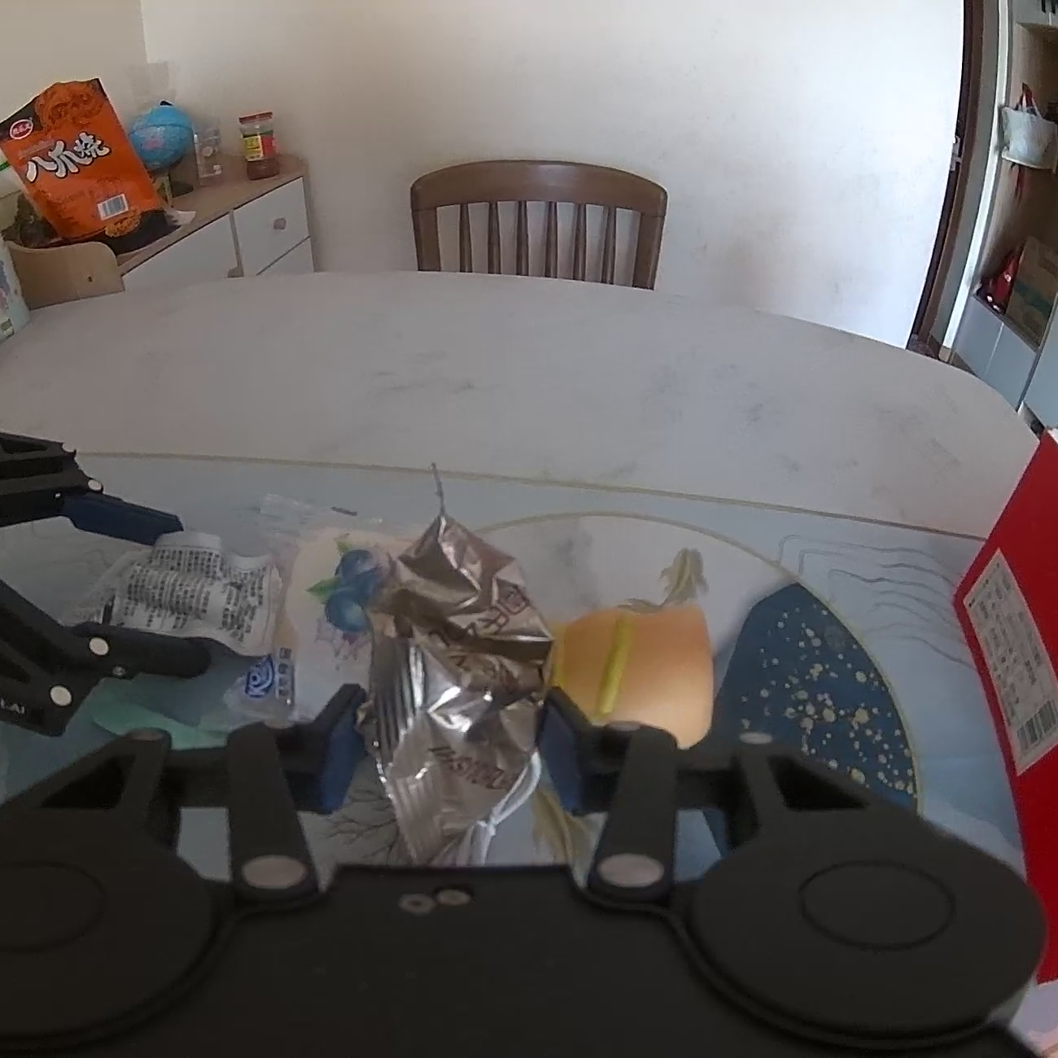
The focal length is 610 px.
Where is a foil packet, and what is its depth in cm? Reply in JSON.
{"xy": [461, 640], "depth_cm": 12.8}
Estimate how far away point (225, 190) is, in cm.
92.3
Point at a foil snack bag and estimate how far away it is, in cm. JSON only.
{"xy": [68, 148], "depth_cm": 48.5}
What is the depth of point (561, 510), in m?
0.29
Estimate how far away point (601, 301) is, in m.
0.47
